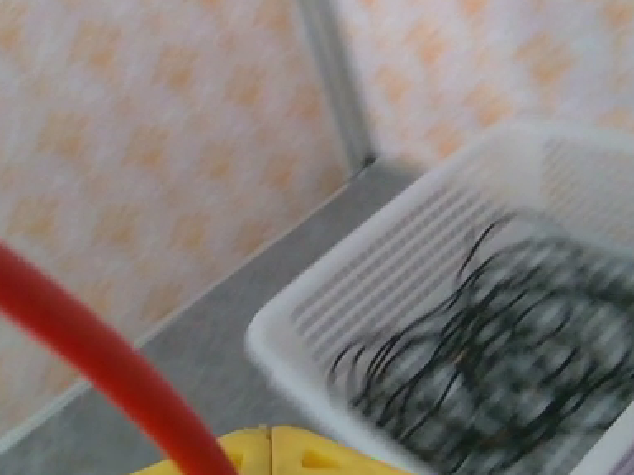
Distance from camera to the spot at (548, 333): does it exceed 30 cm? (Y/N) Y.
Work out whether the spot at (113, 45) or the spot at (372, 150) is the more distant one. The spot at (372, 150).
When you look at this photo, can you tell me which of the two, the spot at (525, 195) or the spot at (281, 337), is positioned farther away from the camera that took it? The spot at (525, 195).
What's the camera depth reading for the spot at (595, 431)? In cm, please. A rough figure will do. 47 cm.
how far away is the spot at (359, 325) from the camera in this shot
In cm, please. A rough figure will do. 56 cm.
